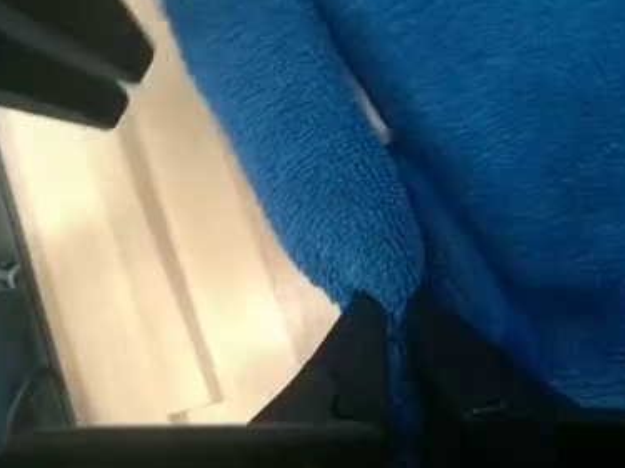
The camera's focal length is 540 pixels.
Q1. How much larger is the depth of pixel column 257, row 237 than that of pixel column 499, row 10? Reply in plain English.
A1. Subtracting the depth of pixel column 499, row 10 from that of pixel column 257, row 237 gives 60 mm.

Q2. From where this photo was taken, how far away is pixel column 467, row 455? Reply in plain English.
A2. In this image, the depth of pixel column 467, row 455 is roughly 59 mm.

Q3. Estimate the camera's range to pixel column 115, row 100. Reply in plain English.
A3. Seen from the camera, pixel column 115, row 100 lies at a depth of 139 mm.

